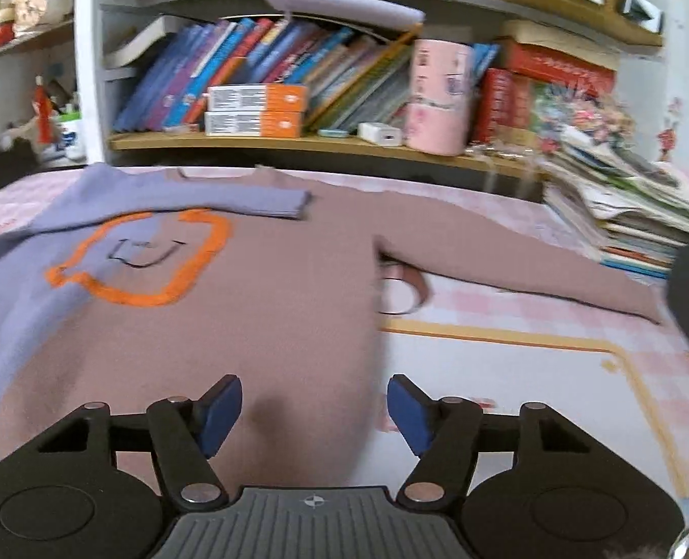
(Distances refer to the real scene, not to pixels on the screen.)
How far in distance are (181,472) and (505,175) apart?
558mm

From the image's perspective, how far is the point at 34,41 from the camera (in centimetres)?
49.7

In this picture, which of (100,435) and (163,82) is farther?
(163,82)

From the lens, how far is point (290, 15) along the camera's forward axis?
445mm

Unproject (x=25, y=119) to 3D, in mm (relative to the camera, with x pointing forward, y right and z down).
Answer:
(643, -791, -421)

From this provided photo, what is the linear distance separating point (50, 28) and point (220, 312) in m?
0.73

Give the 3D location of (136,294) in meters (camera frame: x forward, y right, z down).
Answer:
(0.229, -0.140, 0.009)

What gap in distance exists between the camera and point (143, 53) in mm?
480

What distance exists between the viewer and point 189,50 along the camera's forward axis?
0.51 m

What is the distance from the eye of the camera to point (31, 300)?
0.671ft

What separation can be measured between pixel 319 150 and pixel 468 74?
0.799 ft

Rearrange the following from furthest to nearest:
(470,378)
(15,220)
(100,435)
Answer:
(15,220)
(470,378)
(100,435)

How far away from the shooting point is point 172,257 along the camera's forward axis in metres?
0.27

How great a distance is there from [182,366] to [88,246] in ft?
0.63

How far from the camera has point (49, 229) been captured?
11.94 inches

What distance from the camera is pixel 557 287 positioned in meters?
0.29

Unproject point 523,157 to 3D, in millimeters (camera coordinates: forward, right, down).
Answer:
(519, 278, -188)

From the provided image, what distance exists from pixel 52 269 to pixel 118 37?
0.55 meters

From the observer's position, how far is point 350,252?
0.29 metres

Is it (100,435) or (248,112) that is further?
(248,112)

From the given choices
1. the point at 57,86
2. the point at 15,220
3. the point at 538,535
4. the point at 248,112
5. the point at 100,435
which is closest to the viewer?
the point at 538,535

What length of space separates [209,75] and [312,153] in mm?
224

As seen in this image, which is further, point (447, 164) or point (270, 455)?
point (447, 164)
